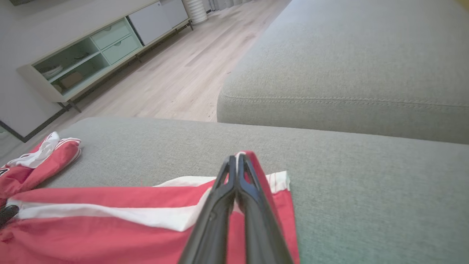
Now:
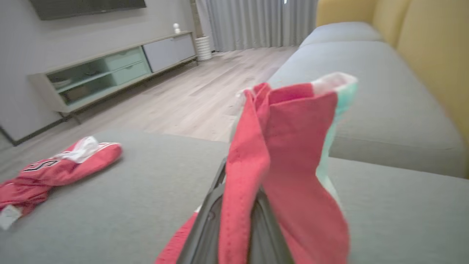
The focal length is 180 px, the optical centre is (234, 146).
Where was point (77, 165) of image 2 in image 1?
[32, 170]
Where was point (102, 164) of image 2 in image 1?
[55, 167]
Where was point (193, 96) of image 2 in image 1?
[188, 66]
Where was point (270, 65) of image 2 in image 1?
[273, 17]
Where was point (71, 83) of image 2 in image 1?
[62, 70]
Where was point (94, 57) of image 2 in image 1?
[79, 38]
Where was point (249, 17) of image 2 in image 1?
out of view
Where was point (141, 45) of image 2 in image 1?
[126, 16]
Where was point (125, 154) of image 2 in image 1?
[85, 150]
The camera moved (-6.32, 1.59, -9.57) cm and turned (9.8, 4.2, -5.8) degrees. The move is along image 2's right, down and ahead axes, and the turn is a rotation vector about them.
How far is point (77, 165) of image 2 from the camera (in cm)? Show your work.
Same point in image 1: (32, 170)
Lens distortion: too large to triangulate
Depth by eye ~ 36.7 cm
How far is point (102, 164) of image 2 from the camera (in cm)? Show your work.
Same point in image 1: (55, 167)
Lens distortion: too large to triangulate
Depth by eye ~ 36.0 cm
